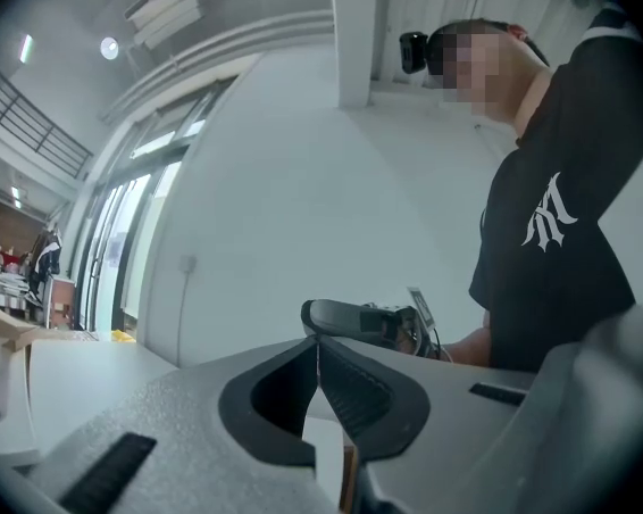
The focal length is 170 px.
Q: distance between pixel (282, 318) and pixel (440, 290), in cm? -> 67.9 cm.
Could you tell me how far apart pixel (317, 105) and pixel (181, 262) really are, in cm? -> 135.4 cm.
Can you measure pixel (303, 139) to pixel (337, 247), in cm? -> 69.4 cm.
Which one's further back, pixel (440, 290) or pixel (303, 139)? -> Pixel (303, 139).
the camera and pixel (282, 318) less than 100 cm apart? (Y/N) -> Y.
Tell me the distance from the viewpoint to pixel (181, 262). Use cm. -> 78.4 cm.
